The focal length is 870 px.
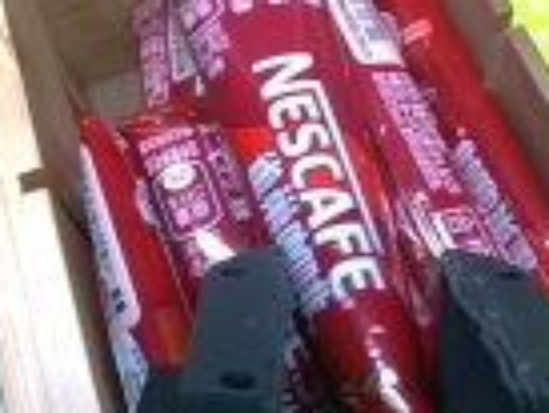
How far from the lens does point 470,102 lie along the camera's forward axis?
5.17 inches

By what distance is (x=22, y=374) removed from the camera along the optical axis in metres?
0.109

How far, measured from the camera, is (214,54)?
13.2 centimetres

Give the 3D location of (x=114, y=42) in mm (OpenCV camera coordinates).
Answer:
(-35, -35, 194)

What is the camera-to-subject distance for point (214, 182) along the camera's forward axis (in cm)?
12.5

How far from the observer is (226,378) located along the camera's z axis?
0.237 feet

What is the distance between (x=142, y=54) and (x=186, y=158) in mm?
63

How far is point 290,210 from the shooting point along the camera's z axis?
116 millimetres

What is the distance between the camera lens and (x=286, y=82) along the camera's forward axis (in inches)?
4.96

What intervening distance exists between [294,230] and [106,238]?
24mm

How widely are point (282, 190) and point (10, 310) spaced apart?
3.9 cm

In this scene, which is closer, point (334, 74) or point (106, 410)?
point (106, 410)

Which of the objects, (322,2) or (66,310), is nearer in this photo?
(66,310)

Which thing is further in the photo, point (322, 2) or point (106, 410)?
point (322, 2)

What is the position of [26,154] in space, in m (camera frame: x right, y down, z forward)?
(-0.035, -0.007, 0.124)

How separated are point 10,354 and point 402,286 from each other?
0.051 meters

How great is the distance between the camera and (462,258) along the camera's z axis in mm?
93

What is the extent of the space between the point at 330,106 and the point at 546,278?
38 millimetres

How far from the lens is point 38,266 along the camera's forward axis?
0.115 meters

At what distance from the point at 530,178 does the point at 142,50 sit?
0.093m

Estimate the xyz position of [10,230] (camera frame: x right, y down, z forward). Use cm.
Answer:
(-3.6, 0.3, 11.9)
